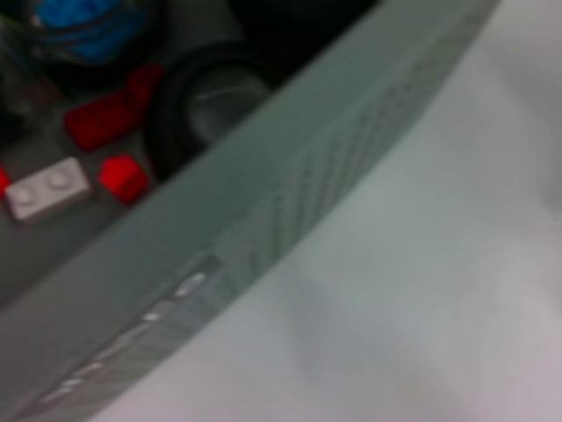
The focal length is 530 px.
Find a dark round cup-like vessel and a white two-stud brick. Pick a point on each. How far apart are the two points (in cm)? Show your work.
Dark round cup-like vessel: at (212, 98), depth: about 20.8 cm
White two-stud brick: at (48, 186), depth: about 22.8 cm
Difference in the image plane: about 7.9 cm
Depth difference = 22.8 - 20.8 = 2.0 cm
Distance = sqrt(difference in the image plane^2 + depth difference^2) = sqrt(7.9^2 + 2.0^2) = 8.1 cm
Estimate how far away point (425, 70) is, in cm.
14.9
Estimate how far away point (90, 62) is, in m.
0.226
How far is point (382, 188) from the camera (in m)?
0.242
